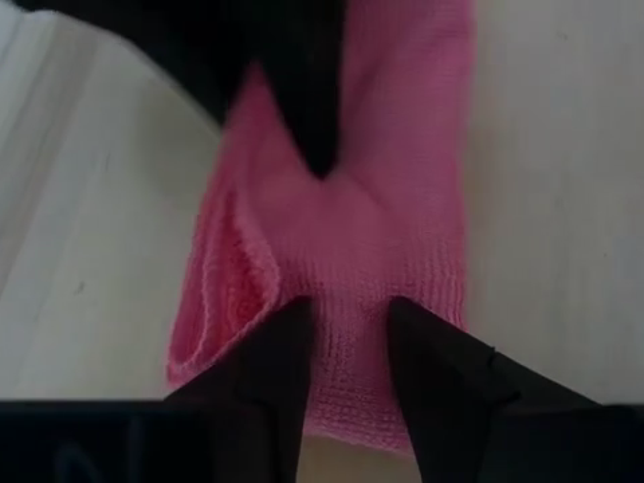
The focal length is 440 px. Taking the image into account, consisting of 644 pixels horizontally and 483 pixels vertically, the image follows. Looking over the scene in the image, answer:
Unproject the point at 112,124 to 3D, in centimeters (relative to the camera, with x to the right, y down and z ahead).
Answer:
(-7.9, -4.4, 16.2)

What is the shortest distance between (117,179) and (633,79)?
0.168m

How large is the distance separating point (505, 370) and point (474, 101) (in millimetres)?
94

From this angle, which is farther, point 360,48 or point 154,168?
point 154,168

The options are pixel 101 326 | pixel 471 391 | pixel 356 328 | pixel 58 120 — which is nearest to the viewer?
pixel 471 391

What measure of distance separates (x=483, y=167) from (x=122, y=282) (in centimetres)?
11.8

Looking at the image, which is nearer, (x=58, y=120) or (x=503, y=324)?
(x=503, y=324)

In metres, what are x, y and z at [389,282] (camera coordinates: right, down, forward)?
(0.018, 0.011, 0.114)

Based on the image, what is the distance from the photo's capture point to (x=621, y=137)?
122mm

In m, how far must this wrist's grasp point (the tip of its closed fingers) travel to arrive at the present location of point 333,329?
0.007

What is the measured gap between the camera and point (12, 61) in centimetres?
18.6

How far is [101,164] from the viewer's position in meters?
0.157

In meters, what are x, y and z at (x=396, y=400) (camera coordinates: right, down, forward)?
(0.018, 0.039, 0.107)

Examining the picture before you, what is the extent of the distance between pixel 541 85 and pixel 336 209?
0.074m

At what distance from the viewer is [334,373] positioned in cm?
10.9

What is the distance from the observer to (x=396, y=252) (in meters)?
0.116

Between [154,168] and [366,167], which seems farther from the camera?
[154,168]

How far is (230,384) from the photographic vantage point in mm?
63

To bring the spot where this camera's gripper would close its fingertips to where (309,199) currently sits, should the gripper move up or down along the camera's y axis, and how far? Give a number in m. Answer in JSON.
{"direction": "up", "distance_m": 0.032}

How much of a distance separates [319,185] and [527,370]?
7.5 centimetres

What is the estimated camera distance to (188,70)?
0.121 metres

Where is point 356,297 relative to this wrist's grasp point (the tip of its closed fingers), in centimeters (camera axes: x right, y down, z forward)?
(0.0, -0.6, 0.4)

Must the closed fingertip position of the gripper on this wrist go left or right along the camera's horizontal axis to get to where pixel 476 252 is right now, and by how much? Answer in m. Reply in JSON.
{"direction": "right", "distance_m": 0.034}

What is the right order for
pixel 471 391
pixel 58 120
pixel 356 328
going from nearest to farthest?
pixel 471 391
pixel 356 328
pixel 58 120

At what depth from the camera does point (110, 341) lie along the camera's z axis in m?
0.135

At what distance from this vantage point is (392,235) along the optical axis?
11.8cm
